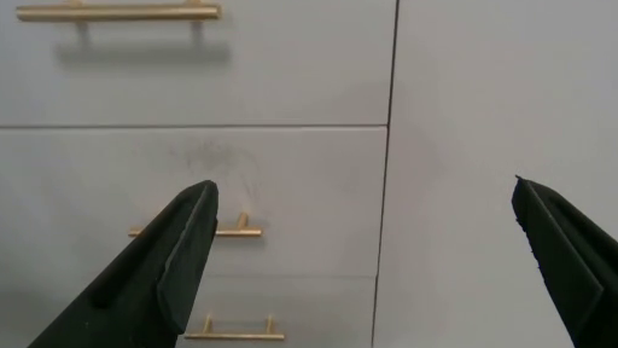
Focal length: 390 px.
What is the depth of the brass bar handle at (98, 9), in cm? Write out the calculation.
Real span ~ 13.9 cm
Opposite edges: (16, 10), (220, 8)
Span in pixels = sqrt((220 - 16)**2 + (10 - 8)**2) = 204 px
Distance from the camera = focal length * real span / span in pixels = 390 * 13.9 / 204 = 26.6 cm
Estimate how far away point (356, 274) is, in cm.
51.9
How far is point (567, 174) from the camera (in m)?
0.40
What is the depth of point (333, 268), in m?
0.51
